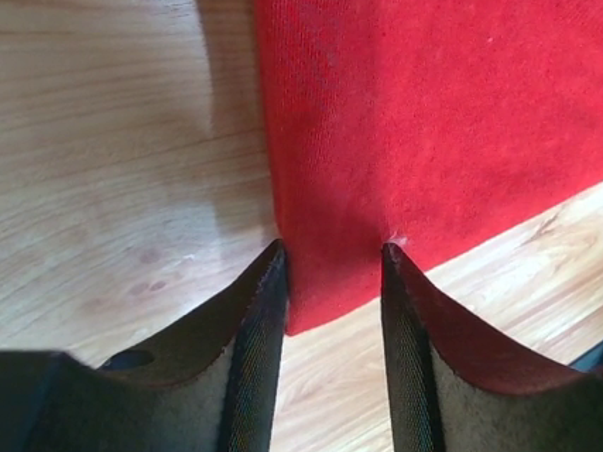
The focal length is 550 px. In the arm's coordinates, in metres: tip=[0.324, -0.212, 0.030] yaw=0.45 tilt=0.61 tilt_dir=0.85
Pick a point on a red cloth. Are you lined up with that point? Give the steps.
Red cloth: at (494, 20)
Where the gripper would land, going straight down: (331, 258)
Offset right in the picture ≈ 0.051 m
Offset up in the picture ≈ 0.055 m
Picture right, in the arm's axes = (cos(yaw), sin(yaw)) = (cos(0.45), sin(0.45)) = (0.900, 0.435)
Picture up, in the arm's axes = (-sin(yaw), cos(yaw)) = (-0.435, 0.900)
Move = offset right * picture right + offset up * picture up = 0.051 * (0.900, 0.435) + 0.055 * (-0.435, 0.900) = (0.022, 0.072) m
Target = tip + move = (0.324, -0.212) + (0.022, 0.072) = (0.346, -0.140) m
Distance to move = sqrt(0.022^2 + 0.072^2) = 0.075 m
Lined up (within 0.02 m)? 0.075 >= 0.02, so no
